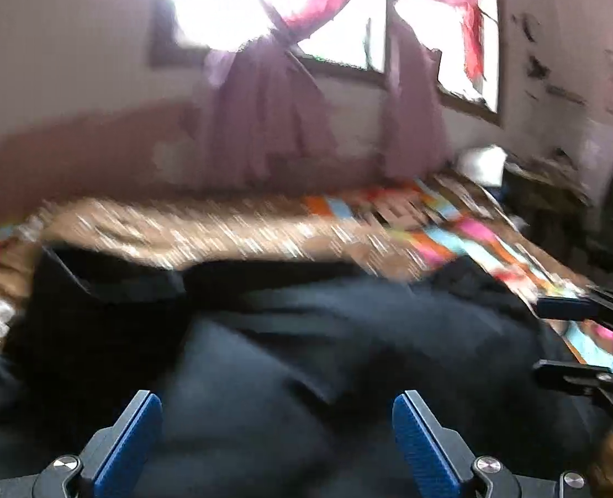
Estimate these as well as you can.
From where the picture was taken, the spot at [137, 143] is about 36.1 inches away.
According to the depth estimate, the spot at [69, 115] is 30.7 inches from the camera.
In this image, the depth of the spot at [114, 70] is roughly 31.4 inches.
